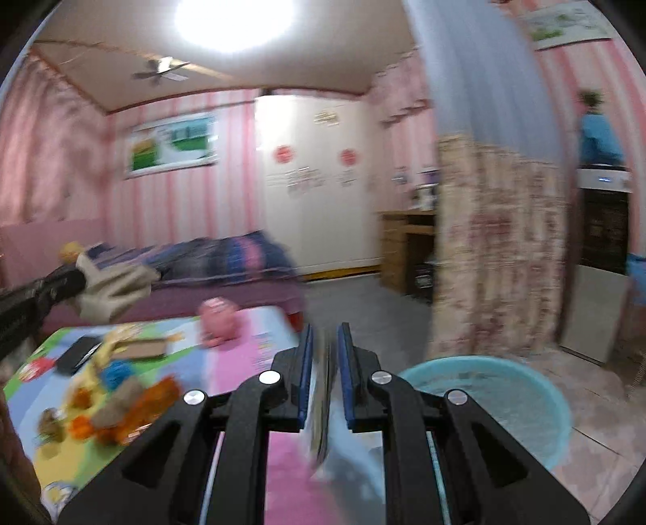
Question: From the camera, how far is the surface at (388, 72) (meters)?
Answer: That's 2.326 meters.

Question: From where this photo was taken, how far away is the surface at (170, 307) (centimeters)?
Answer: Depth: 107.9 centimeters.

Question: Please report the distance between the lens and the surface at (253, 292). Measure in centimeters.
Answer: 119.8 centimeters.

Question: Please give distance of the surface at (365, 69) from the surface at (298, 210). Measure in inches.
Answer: Roughly 81.5 inches.

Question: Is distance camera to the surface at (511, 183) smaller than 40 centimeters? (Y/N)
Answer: N

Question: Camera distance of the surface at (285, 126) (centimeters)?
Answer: Looks like 243.9 centimeters.

